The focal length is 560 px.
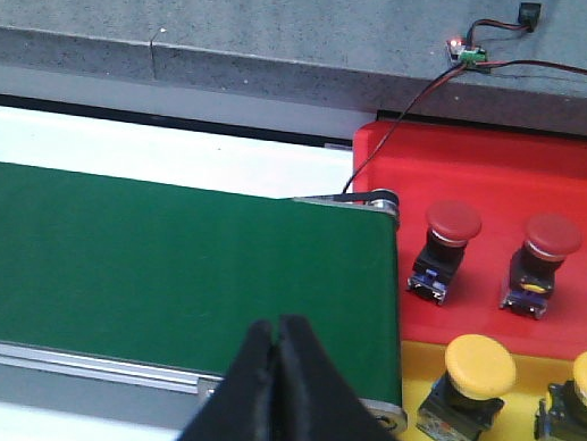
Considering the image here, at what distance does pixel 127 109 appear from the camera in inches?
23.06

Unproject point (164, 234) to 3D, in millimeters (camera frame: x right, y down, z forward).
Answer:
(-88, 10, 376)

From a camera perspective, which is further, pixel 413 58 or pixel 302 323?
pixel 413 58

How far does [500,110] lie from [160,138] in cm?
32.9

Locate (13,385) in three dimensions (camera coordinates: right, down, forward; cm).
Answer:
(-17.7, 10.4, 35.2)

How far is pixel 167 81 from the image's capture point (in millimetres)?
537

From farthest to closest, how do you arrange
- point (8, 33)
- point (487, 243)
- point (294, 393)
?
point (8, 33), point (487, 243), point (294, 393)

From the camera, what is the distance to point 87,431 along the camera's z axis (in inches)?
13.72

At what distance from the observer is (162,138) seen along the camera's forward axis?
0.57 meters

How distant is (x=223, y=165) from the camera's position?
54.6 centimetres

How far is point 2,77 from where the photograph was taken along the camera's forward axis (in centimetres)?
57.2

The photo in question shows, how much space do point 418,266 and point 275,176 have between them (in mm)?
179

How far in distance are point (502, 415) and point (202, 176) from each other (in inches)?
12.60

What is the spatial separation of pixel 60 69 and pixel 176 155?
5.49 inches

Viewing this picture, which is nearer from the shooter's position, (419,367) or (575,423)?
(575,423)

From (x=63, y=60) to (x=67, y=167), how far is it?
0.343 ft

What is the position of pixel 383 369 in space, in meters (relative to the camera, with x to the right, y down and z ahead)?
(0.050, 0.083, 0.315)

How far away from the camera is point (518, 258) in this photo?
41.7 centimetres

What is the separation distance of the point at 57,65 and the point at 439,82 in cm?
36.3

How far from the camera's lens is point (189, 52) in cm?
51.3

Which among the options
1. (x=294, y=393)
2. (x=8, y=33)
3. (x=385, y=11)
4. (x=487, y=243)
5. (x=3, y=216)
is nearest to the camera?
(x=294, y=393)

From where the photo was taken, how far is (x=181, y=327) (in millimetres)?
325

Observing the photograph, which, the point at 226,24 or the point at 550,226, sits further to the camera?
the point at 226,24
